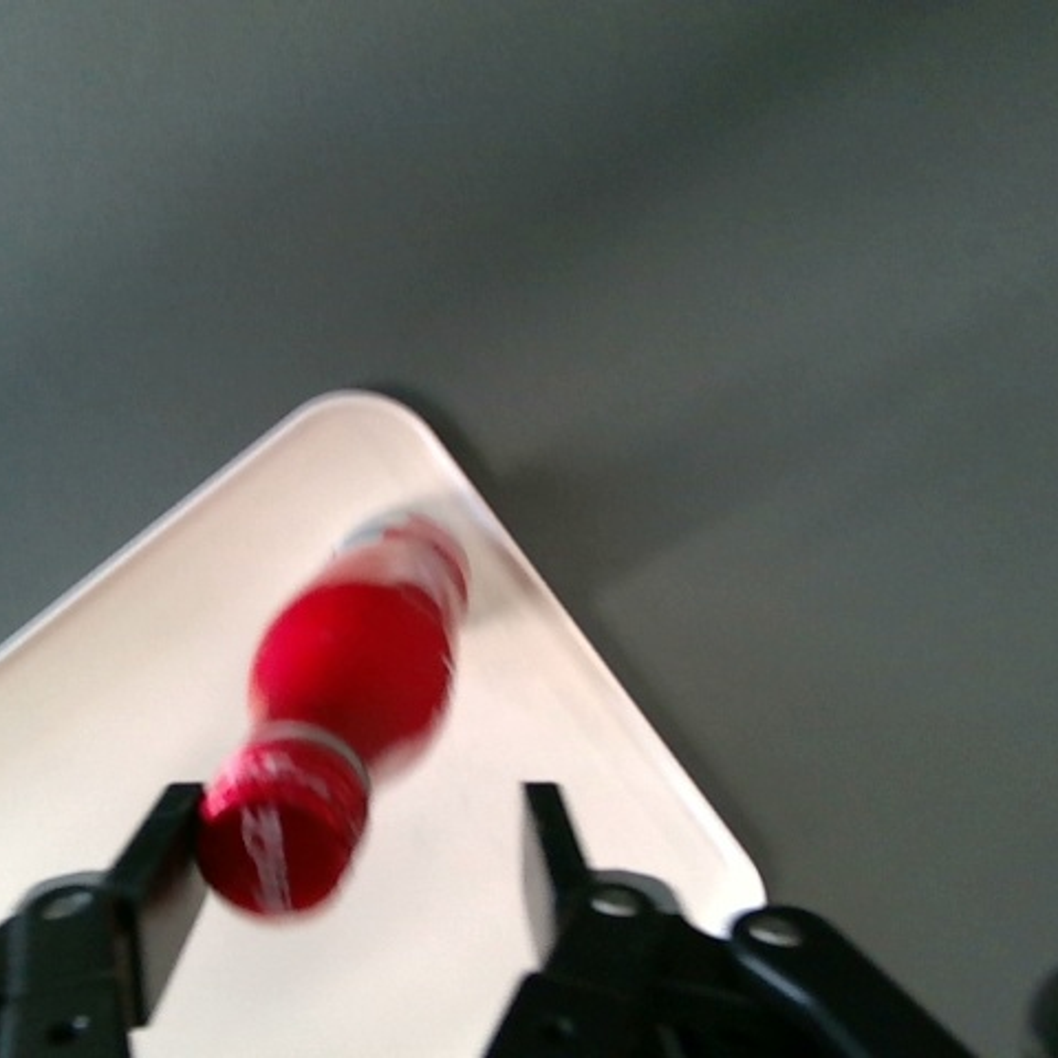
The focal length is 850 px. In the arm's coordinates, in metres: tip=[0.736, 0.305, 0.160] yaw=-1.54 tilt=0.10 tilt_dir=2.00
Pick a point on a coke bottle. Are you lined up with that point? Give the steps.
Coke bottle: at (329, 715)
Going straight down, the gripper lands at: (353, 822)
Error right in the picture: about -0.004 m
Error up in the picture: about 0.017 m
Picture right, in the arm's axes = (cos(yaw), sin(yaw)) = (cos(-1.54), sin(-1.54)) = (0.031, -1.000)
Picture up, in the arm's axes = (-sin(yaw), cos(yaw)) = (1.000, 0.031)
Move = error right * picture right + error up * picture up = -0.004 * (0.031, -1.000) + 0.017 * (1.000, 0.031) = (0.017, 0.005) m
Target = tip + move = (0.736, 0.305) + (0.017, 0.005) = (0.753, 0.310) m
Distance to move = sqrt(0.017^2 + 0.005^2) = 0.018 m
Lined up (within 0.02 m)? 0.018 < 0.02, so yes
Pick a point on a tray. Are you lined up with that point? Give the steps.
Tray: at (23, 752)
Going straight down, the gripper lands at: (353, 822)
Error right in the picture: about -0.164 m
Error up in the picture: about -0.064 m (measured in the arm's xy plane; from this camera angle, the point appears above the landing spot)
Picture right, in the arm's axes = (cos(yaw), sin(yaw)) = (cos(-1.54), sin(-1.54)) = (0.031, -1.000)
Picture up, in the arm's axes = (-sin(yaw), cos(yaw)) = (1.000, 0.031)
Move = error right * picture right + error up * picture up = -0.164 * (0.031, -1.000) + (-0.064) * (1.000, 0.031) = (-0.069, 0.162) m
Target = tip + move = (0.736, 0.305) + (-0.069, 0.162) = (0.667, 0.467) m
Distance to move = sqrt((-0.069)^2 + 0.162^2) = 0.176 m
Lined up (within 0.02 m)? 0.176 >= 0.02, so no
